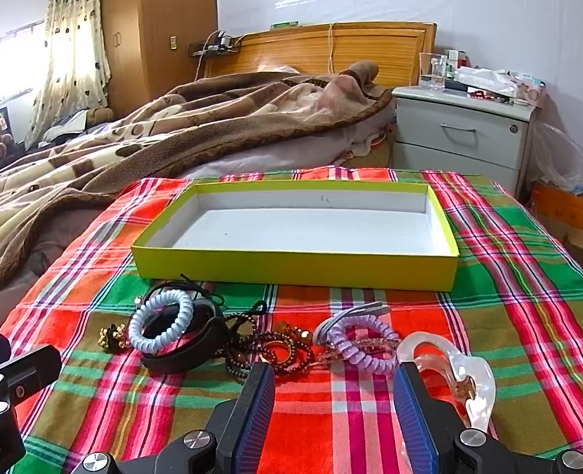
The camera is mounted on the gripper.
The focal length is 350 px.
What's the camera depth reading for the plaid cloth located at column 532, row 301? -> 23 centimeters
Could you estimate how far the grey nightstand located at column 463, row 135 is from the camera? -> 85 centimeters
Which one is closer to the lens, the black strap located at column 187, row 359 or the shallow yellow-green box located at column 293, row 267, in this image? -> the black strap
